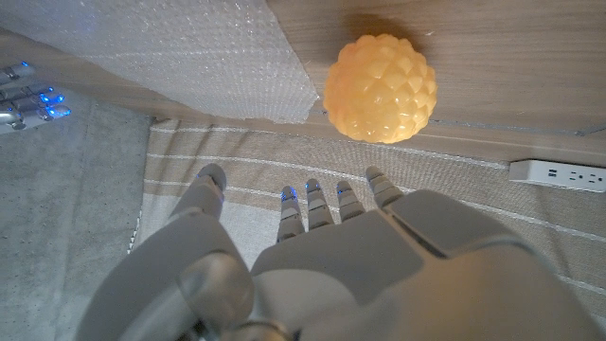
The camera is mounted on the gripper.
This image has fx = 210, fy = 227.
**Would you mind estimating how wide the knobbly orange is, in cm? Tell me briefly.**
Something like 9.8 centimeters.

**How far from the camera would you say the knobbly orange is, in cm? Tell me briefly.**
Maybe 15.9 centimeters.

